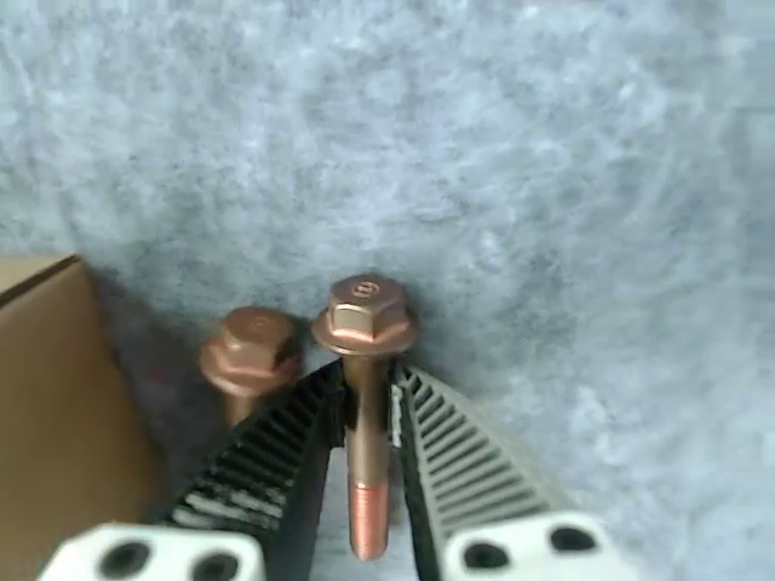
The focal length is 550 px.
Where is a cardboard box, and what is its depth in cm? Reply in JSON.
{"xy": [79, 454], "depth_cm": 10.4}
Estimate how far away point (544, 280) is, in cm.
11.0
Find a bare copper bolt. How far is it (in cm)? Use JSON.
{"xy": [251, 357], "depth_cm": 10.5}
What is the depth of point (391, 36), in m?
0.094
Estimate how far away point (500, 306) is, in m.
0.113
